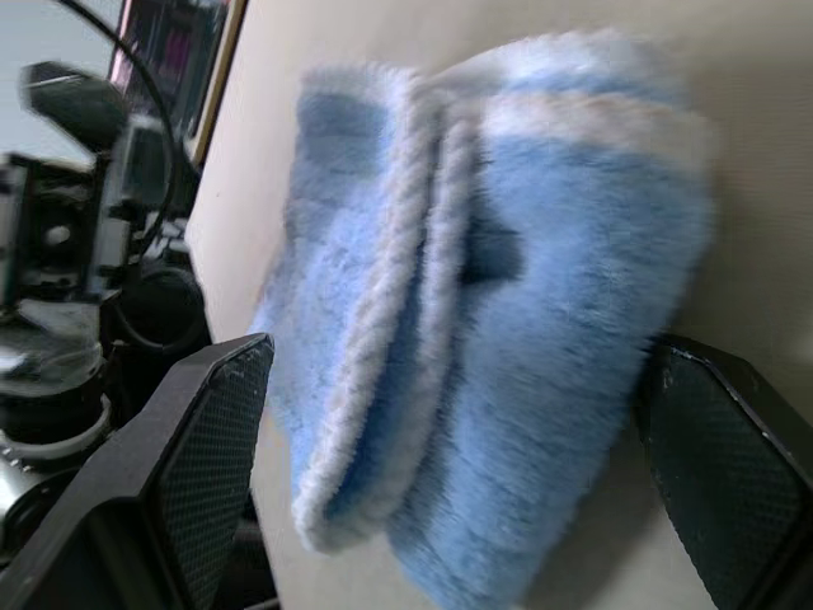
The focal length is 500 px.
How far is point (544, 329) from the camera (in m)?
0.080
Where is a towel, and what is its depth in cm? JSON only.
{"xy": [498, 216], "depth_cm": 8.8}
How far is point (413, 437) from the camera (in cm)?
9.6
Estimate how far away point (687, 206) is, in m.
0.073
